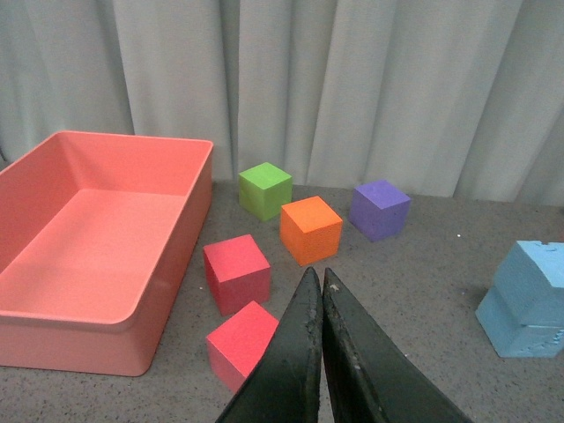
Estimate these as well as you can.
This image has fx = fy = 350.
Prompt: Now find how far pixel (x=166, y=192) is from pixel (x=512, y=196). In m, please. Number only.
Response: 0.608

Prompt: Looking at this photo, what's the depth of pixel (x=225, y=303)? In m, please. Number only.
Response: 0.386

Prompt: What distance is pixel (x=35, y=116) from the camera at? In m, please. Number only.
Response: 0.631

Prompt: Find the depth of pixel (x=63, y=87). In m, please. Number only.
Response: 0.561

Prompt: Which sits in front relative to the camera, pixel (x=52, y=296) or pixel (x=149, y=404)?
Response: pixel (x=149, y=404)

Prompt: Tell me the distance from the camera to pixel (x=512, y=196). In m, please. Number only.
Response: 0.624

Prompt: Give the depth of pixel (x=166, y=192) relative to the camera. In m, please. Number only.
Response: 0.593

Prompt: Please compute the straight-line distance between pixel (x=149, y=404) and pixel (x=63, y=87). In m, please. Number only.
Response: 0.505

